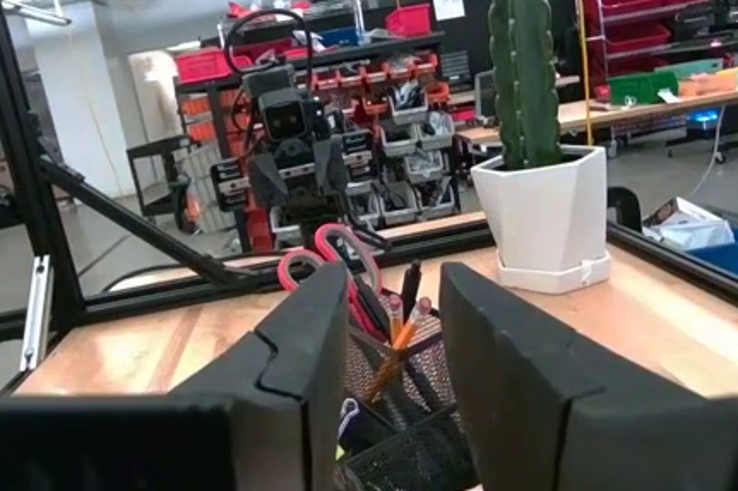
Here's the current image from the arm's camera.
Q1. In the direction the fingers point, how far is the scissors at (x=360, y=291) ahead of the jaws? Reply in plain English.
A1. The forward offset of the scissors at (x=360, y=291) from the gripper's fingertips along the approach axis is 9.5 in.

